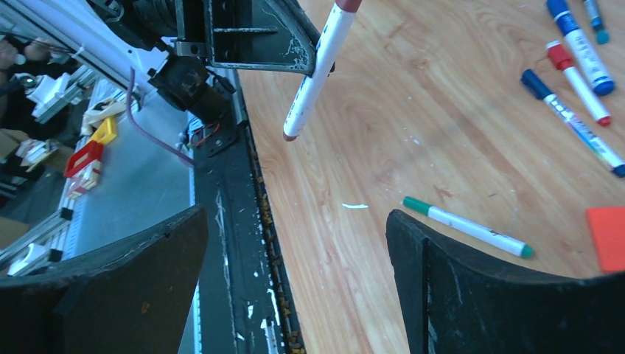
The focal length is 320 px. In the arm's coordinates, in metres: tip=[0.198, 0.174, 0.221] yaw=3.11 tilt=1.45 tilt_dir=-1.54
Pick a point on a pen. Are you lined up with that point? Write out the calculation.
Pen: pixel (495, 239)
Where the gripper would land if lowered vertically: (404, 295)
Error right in the picture: about 0.091 m
Error up in the picture: about 0.037 m
Picture right, in the arm's axes = (cos(yaw), sin(yaw)) = (cos(3.11), sin(3.11)) = (-1.000, 0.032)
Picture up, in the arm's axes = (-sin(yaw), cos(yaw)) = (-0.032, -1.000)
Move = error right * picture right + error up * picture up = 0.091 * (-1.000, 0.032) + 0.037 * (-0.032, -1.000) = (-0.092, -0.034) m
Goal = tip + move = (0.198, 0.174) + (-0.092, -0.034) = (0.106, 0.140) m
Length of the move = sqrt((-0.092)^2 + (-0.034)^2) = 0.098 m
Lined up (within 0.02 m)? 0.098 >= 0.02, so no
